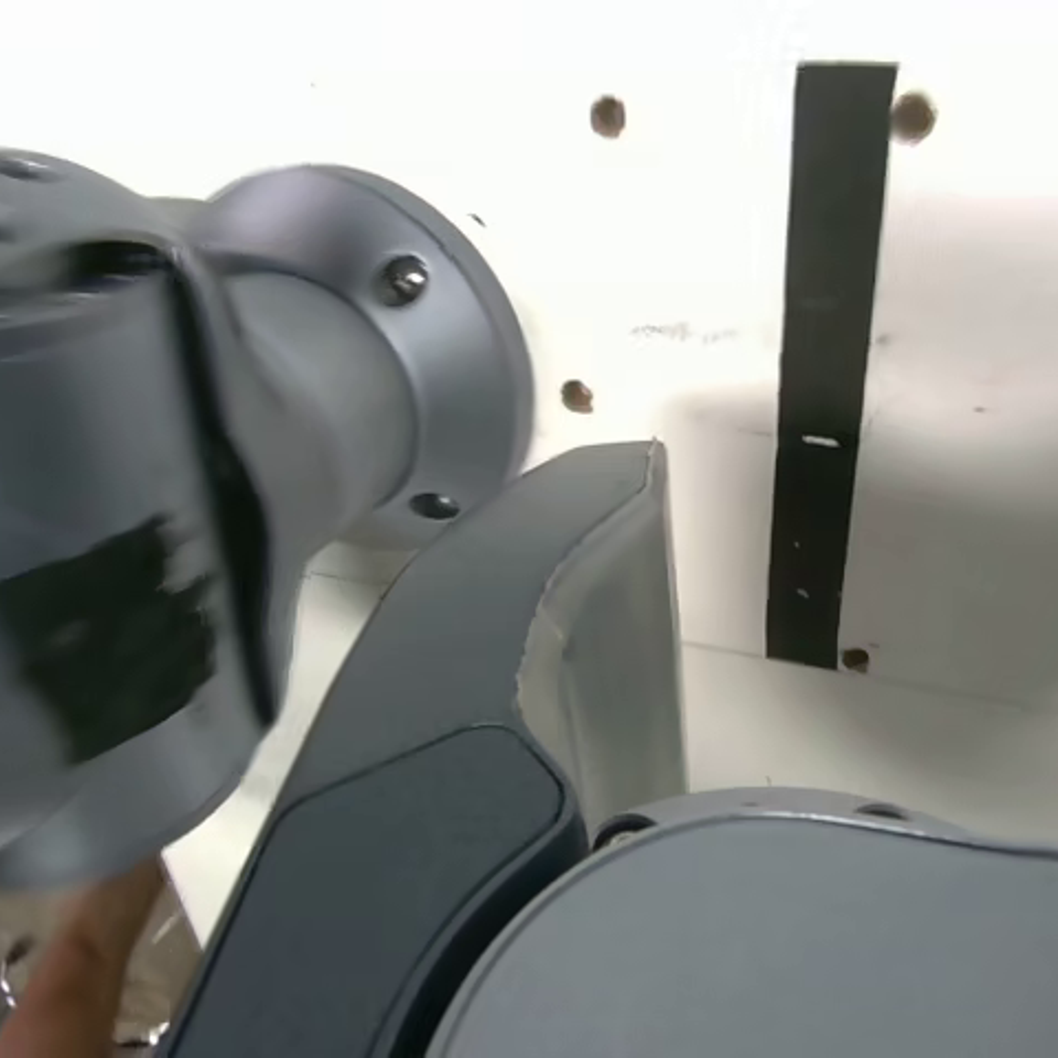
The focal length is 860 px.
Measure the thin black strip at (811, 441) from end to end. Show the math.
Real size ~ 14.7 cm
Endpoints: (791, 659), (847, 65)
Size in pixels = sqrt((847 - 791)**2 + (659 - 65)**2) = 597 px
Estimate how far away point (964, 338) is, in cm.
18.7
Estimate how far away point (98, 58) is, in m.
0.215
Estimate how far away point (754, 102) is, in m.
0.176
